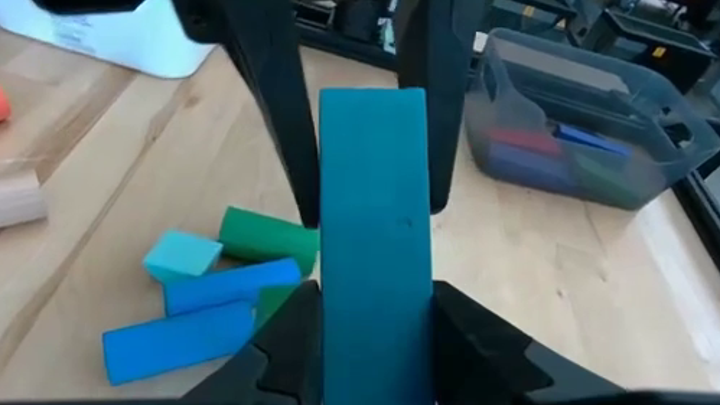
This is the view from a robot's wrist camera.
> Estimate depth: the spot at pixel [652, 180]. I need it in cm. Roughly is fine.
43
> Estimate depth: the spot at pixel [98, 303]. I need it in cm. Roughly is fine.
24
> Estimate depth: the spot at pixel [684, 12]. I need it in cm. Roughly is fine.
345
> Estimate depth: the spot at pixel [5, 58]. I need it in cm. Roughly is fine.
36
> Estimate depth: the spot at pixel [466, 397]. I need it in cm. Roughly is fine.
8
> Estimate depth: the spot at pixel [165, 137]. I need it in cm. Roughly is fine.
35
